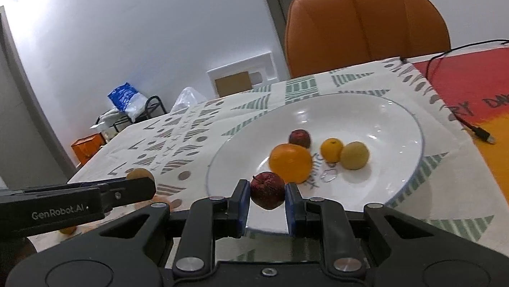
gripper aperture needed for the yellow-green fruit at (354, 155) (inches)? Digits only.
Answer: 1.1
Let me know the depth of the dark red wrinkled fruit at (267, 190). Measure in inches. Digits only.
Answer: 5.2
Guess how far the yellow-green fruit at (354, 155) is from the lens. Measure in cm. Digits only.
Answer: 24.1
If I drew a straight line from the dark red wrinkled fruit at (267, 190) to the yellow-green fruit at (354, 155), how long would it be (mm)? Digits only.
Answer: 136
